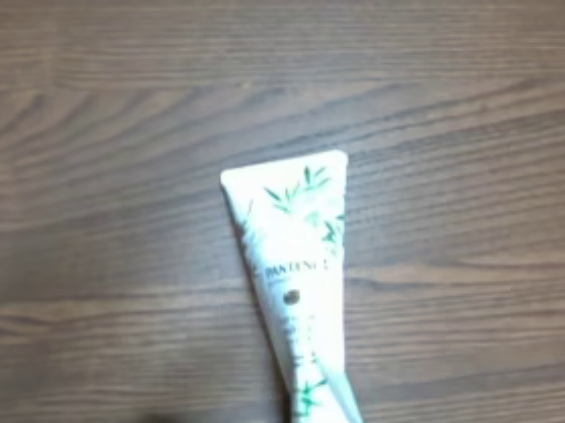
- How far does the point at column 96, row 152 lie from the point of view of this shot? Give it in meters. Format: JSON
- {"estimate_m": 0.399}
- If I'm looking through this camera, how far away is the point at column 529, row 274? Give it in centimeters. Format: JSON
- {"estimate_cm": 43.0}
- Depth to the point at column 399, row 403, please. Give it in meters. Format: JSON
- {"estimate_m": 0.409}
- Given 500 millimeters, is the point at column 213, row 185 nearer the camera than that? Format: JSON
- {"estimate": true}
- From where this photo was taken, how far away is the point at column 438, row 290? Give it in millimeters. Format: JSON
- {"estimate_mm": 420}
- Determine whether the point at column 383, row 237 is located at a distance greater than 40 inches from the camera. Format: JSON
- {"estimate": false}
